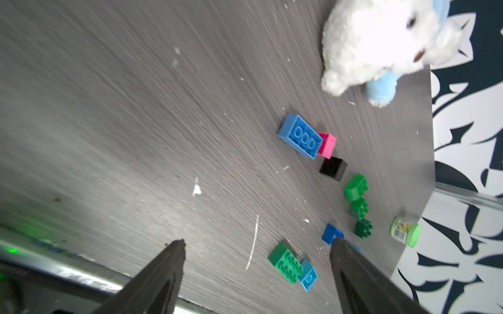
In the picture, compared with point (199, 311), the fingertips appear higher.
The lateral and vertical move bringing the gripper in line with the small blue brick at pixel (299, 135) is 58mm right and 1mm up.
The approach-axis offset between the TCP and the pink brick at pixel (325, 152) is 164mm.
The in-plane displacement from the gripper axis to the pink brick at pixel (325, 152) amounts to 101mm right and 28mm down.
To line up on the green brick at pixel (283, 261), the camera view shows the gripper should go down.
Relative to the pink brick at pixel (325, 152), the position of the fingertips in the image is lower.
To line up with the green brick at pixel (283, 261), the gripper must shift right.
